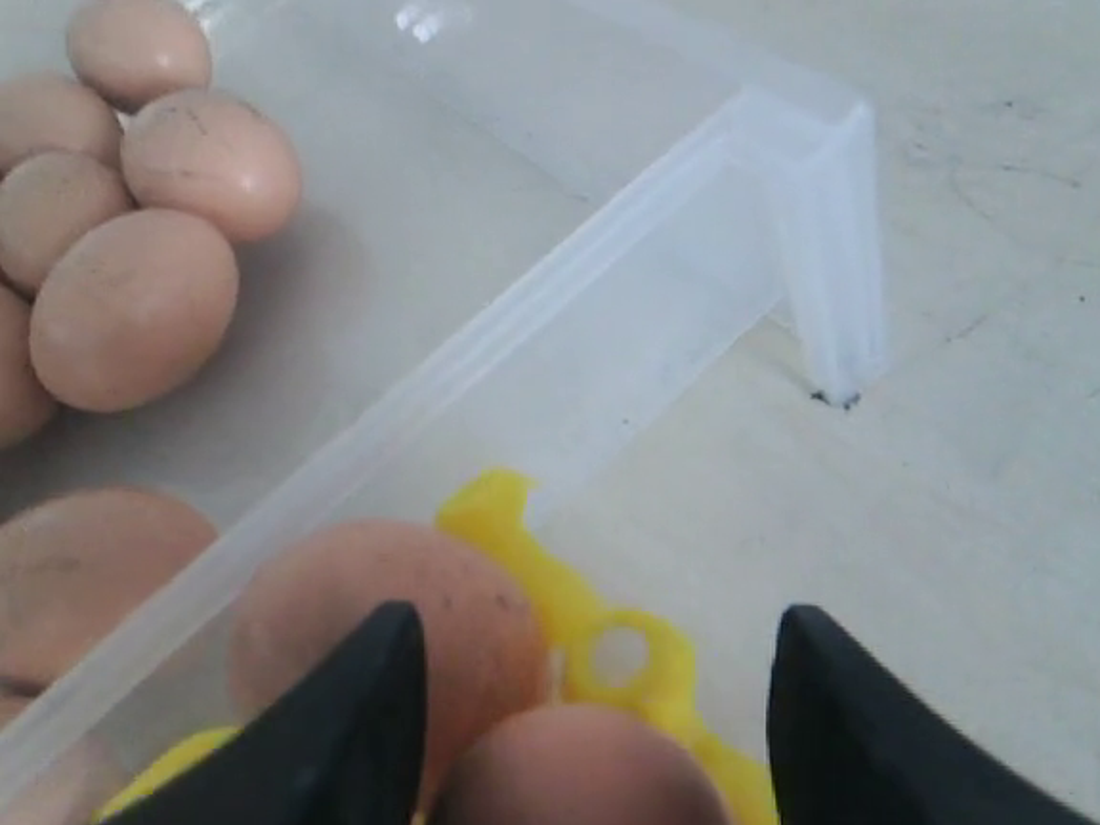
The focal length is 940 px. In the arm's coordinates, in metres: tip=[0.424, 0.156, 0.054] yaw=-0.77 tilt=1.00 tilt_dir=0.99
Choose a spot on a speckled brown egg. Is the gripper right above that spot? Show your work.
Speckled brown egg: at (58, 195)
Where the gripper would land: (698, 798)
Offset right in the image ~ -0.166 m
Offset up in the image ~ 0.162 m
Image right, in the arm's axes = (cos(yaw), sin(yaw)) = (cos(-0.77), sin(-0.77)) = (0.718, -0.696)
Image up, in the arm's axes = (-sin(yaw), cos(yaw)) = (0.696, 0.718)
Move = offset right * image right + offset up * image up = -0.166 * (0.718, -0.696) + 0.162 * (0.696, 0.718) = (-0.006, 0.232) m
Goal = tip + move = (0.424, 0.156) + (-0.006, 0.232) = (0.418, 0.388) m
Distance to move = sqrt((-0.006)**2 + 0.232**2) = 0.232 m
Lined up (within 0.02 m)? 0.232 >= 0.02, so no
